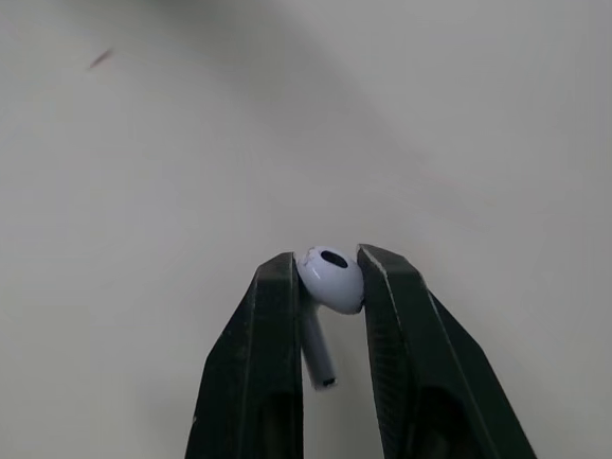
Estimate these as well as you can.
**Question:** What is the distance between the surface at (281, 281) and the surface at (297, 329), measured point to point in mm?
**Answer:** 12 millimeters.

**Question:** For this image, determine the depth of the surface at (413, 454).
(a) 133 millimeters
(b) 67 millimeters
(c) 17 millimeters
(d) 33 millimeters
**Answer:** b

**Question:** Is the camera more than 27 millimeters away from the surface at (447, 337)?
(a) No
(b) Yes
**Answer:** b

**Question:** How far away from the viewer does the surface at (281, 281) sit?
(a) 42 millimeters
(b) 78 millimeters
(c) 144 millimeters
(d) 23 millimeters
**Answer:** b

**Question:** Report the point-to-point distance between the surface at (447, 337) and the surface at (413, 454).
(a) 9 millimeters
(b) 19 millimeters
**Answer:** b

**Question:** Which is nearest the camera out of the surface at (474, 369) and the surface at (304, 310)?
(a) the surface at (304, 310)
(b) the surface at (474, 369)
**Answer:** b

